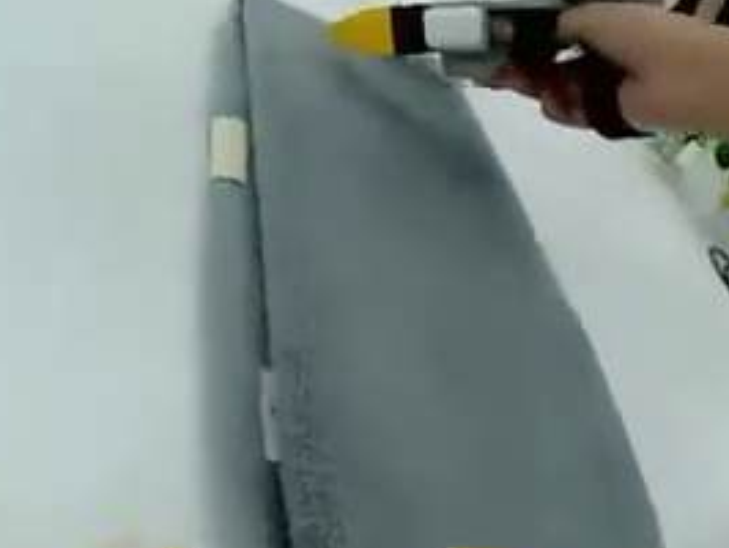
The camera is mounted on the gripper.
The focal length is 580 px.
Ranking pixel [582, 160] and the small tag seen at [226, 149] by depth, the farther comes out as pixel [582, 160].
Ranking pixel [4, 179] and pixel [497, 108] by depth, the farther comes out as pixel [497, 108].
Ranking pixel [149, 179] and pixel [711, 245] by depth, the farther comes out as pixel [711, 245].
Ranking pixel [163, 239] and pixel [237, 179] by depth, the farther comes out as pixel [237, 179].
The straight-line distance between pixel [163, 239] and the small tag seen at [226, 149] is 62mm.
